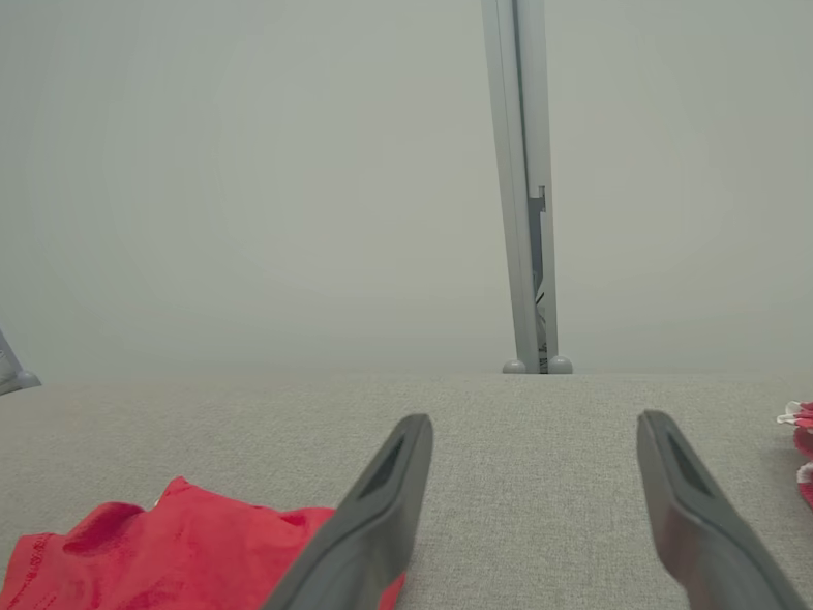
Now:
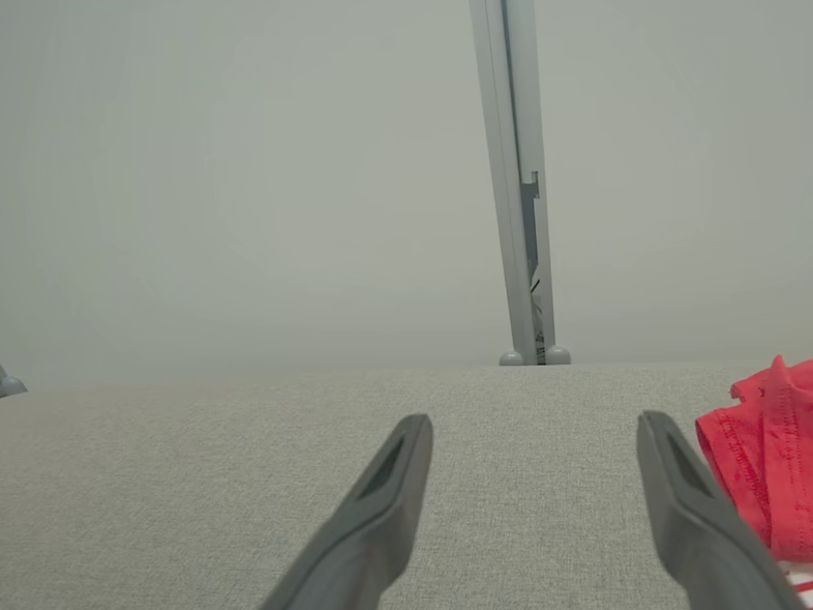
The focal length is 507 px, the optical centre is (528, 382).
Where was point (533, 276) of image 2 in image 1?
[538, 287]
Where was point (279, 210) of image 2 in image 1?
[294, 217]
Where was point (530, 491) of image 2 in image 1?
[524, 493]
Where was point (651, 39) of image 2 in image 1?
[657, 62]
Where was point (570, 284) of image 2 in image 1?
[574, 296]
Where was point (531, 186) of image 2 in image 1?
[537, 200]
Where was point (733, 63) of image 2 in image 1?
[737, 87]
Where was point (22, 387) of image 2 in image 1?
[36, 381]
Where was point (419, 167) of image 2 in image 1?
[430, 179]
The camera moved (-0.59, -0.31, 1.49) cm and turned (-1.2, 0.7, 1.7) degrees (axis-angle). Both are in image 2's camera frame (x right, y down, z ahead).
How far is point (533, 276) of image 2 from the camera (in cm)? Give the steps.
Match in image 1: (538, 287)
Lens distortion: small
Corrected for the turn = (538, 287) rotated by (1.2, -0.7, -1.7) degrees = (529, 276)
Parallax in x = 529 - 533 = -4 px, too small to triangulate
Depth by eye: about 77.9 cm
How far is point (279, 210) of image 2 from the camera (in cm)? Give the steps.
Match in image 1: (294, 217)
Lens distortion: small
Corrected for the turn = (294, 217) rotated by (1.2, -0.7, -1.7) degrees = (280, 211)
Parallax in x = 280 - 279 = 1 px, too small to triangulate
Depth by eye: about 75.0 cm
